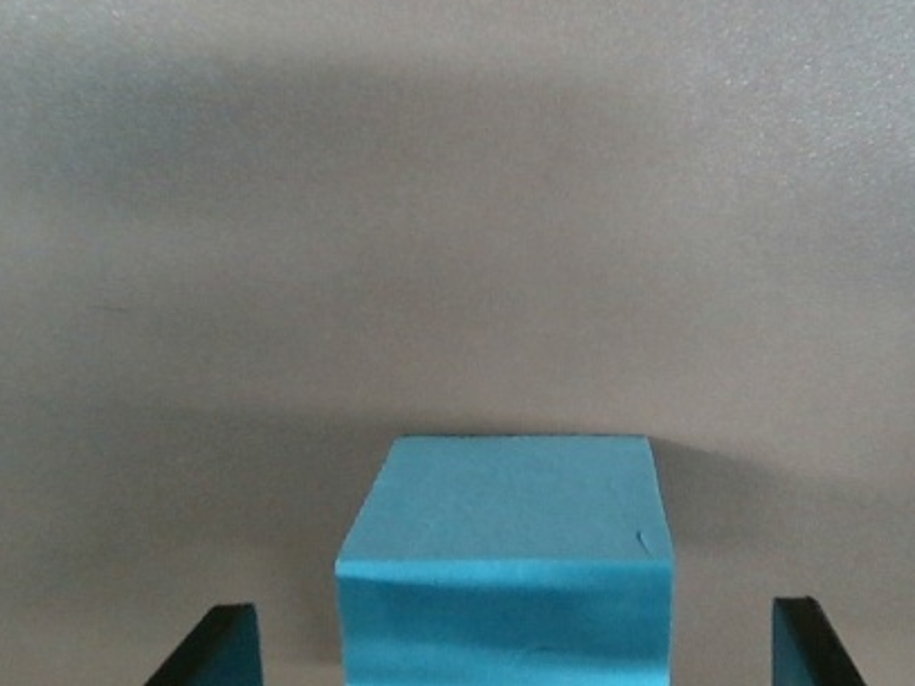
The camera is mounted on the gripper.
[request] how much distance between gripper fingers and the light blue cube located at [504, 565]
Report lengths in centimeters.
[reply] around 1.3 centimeters
